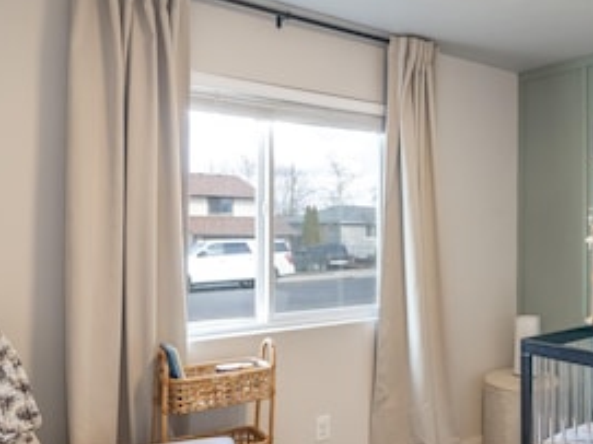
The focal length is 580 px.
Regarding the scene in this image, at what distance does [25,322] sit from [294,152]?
1302 mm

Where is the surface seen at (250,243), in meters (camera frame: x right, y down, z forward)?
(-0.18, 0.11, 2.87)

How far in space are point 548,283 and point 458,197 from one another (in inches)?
30.5

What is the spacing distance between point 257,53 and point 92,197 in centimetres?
96

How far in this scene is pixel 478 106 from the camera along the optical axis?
3377 millimetres

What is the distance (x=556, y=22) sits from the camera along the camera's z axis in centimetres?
264

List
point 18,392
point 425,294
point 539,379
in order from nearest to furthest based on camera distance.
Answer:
point 18,392
point 539,379
point 425,294

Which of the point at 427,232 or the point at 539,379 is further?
the point at 427,232

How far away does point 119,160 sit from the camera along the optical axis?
241cm

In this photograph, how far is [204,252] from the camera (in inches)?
109

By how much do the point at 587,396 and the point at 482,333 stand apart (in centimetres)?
103

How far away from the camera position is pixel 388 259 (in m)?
2.97

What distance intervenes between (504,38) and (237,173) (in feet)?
5.01

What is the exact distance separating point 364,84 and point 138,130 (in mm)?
1154

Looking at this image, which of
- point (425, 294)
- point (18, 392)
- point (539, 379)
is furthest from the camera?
point (425, 294)

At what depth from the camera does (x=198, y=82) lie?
106 inches

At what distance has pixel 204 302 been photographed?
9.05 feet

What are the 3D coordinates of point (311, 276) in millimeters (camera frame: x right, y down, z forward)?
(108, 277, 2999)

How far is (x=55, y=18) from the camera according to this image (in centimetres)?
246

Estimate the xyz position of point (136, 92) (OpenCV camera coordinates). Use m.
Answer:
(-0.55, -0.48, 2.43)

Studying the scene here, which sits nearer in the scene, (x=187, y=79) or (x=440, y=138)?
(x=187, y=79)

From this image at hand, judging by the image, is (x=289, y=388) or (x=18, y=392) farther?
(x=289, y=388)

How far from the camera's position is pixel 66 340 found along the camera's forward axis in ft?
7.70
